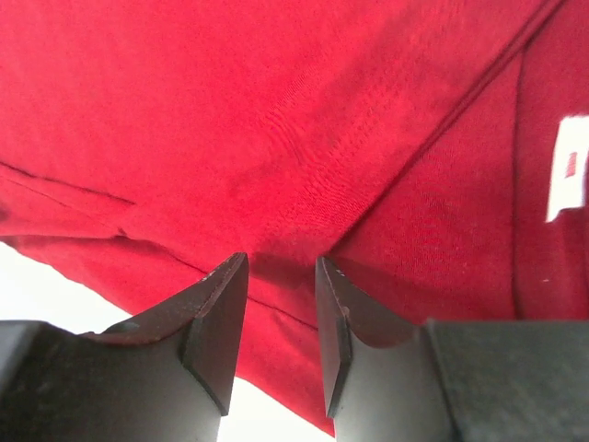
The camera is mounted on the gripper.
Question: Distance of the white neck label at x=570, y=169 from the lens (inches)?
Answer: 4 inches

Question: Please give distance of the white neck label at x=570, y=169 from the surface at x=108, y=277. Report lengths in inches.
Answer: 10 inches

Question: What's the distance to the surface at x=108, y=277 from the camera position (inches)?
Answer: 9 inches

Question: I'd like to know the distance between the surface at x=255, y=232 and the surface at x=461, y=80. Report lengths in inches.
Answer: 4 inches

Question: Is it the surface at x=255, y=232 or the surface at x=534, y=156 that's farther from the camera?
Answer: the surface at x=255, y=232

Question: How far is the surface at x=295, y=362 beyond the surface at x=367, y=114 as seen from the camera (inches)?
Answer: 2 inches

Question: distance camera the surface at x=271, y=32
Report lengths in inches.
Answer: 6 inches

